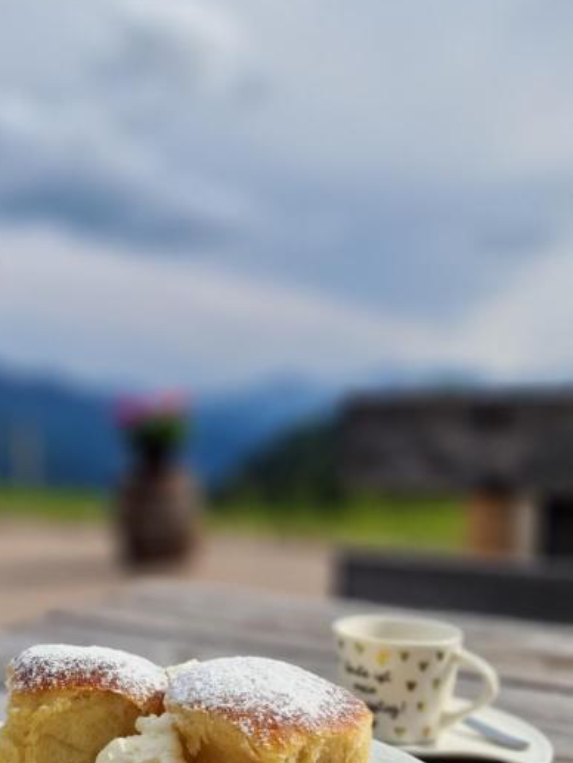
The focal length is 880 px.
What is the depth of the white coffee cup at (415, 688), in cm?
52.4
